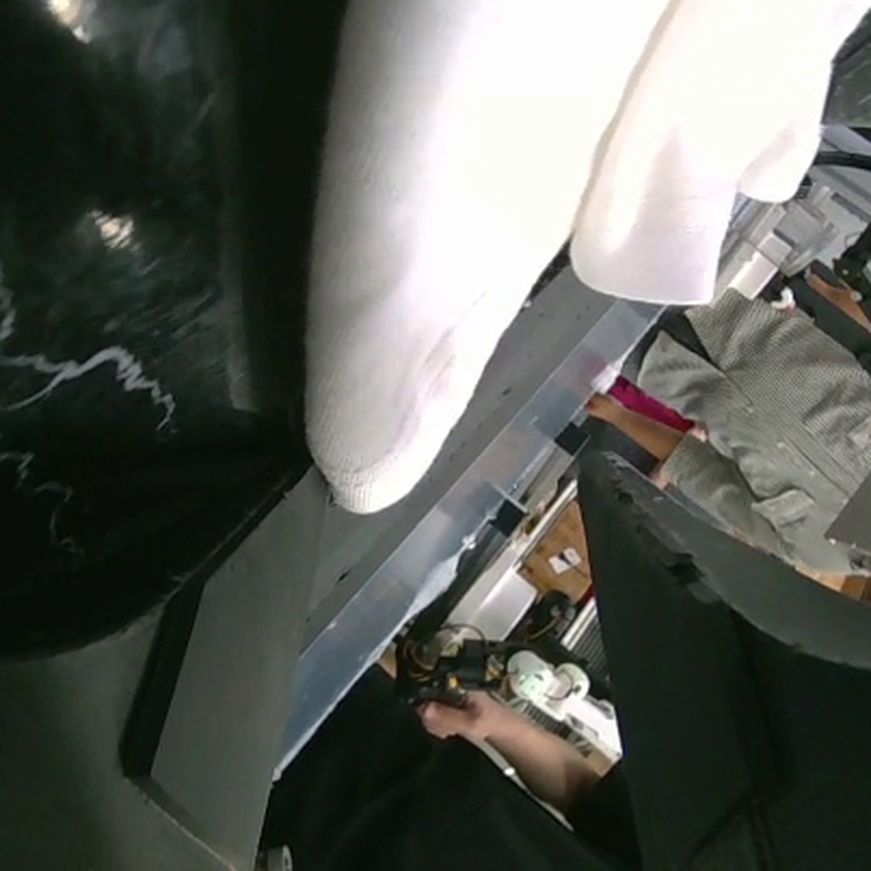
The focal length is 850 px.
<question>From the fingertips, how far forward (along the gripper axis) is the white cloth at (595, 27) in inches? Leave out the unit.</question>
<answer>1.1</answer>
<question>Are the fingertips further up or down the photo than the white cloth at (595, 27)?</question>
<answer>down</answer>
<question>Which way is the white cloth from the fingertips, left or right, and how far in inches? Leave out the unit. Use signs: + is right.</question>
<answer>+0.8</answer>
